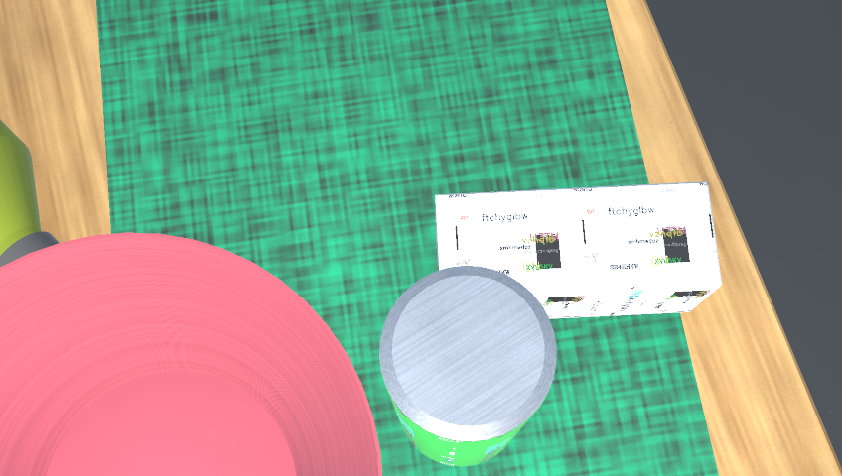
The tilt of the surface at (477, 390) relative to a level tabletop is 0°.
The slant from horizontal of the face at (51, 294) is 63°.
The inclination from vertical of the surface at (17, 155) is 12°.
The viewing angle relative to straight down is 17°.
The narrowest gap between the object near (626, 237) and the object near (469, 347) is 0.8 centimeters.
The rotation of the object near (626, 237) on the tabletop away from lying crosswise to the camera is 3°.
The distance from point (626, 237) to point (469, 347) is 11.9 centimeters.
